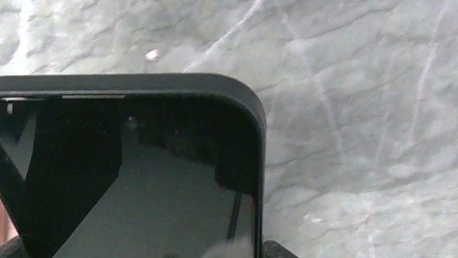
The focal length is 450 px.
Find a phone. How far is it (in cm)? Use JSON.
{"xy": [120, 156], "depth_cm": 10.4}
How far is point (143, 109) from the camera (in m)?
0.09
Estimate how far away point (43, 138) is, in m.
0.10
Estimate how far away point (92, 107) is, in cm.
9.6
